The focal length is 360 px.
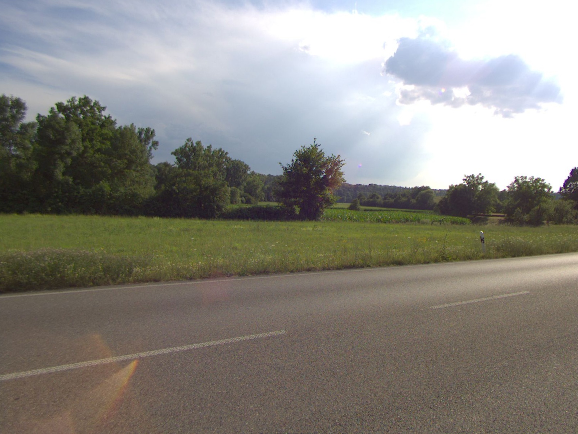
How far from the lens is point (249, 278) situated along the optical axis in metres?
7.99

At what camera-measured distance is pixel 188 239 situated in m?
13.2

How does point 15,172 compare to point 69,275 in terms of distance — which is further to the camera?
point 15,172

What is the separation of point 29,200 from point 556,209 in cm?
7831

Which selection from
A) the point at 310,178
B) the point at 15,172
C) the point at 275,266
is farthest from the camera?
the point at 310,178

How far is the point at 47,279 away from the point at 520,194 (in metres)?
81.0

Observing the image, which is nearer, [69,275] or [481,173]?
[69,275]

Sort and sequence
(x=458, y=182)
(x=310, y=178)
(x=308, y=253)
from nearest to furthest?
(x=308, y=253) < (x=310, y=178) < (x=458, y=182)

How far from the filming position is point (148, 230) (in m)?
16.6

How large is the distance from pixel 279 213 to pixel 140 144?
18527 millimetres

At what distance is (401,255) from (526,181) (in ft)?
256

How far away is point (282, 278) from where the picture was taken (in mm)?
8012

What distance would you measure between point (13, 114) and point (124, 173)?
1296 centimetres

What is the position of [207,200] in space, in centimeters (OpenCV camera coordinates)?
(-886, -173, 3918)

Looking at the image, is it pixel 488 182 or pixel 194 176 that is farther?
pixel 488 182

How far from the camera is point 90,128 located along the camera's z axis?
157 ft

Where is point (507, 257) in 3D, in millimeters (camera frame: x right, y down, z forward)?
(8490, 1497, 13614)

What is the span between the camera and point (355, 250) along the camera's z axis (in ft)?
40.6

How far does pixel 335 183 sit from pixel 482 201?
4716cm

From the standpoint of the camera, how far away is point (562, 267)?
11046 mm

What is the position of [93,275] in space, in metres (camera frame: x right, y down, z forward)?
(-3.95, 1.13, 7.27)

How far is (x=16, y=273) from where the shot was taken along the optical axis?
652 centimetres

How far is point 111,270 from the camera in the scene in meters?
7.55
